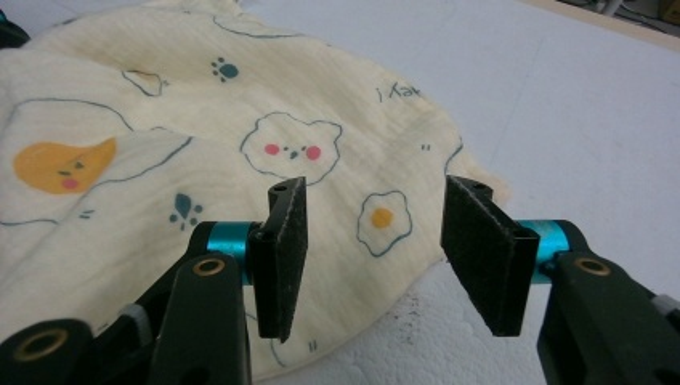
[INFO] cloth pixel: (x=161, y=151)
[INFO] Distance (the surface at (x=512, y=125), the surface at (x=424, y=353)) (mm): 144
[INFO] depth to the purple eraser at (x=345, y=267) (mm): purple eraser not found
